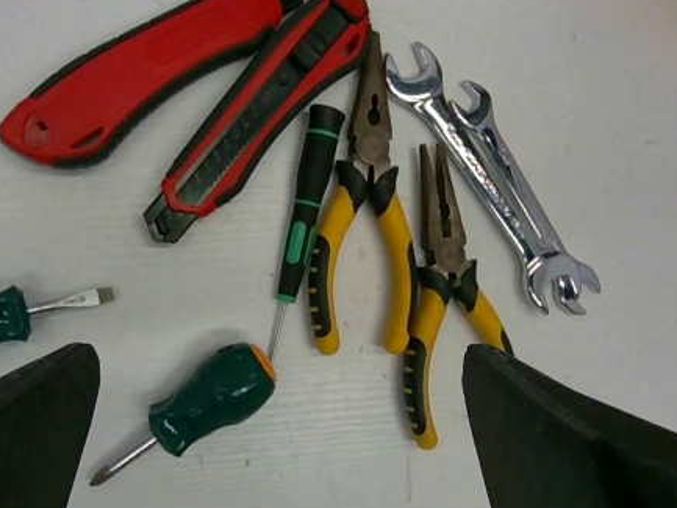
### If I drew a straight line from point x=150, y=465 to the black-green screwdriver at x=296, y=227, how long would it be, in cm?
13.3 centimetres

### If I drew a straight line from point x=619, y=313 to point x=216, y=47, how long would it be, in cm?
27.8 centimetres

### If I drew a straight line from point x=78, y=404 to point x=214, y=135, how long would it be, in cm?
17.1 centimetres

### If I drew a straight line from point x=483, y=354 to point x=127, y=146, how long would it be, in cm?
20.6 centimetres

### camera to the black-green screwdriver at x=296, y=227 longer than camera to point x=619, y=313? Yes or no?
no

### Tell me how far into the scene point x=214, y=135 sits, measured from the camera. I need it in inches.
11.0 inches

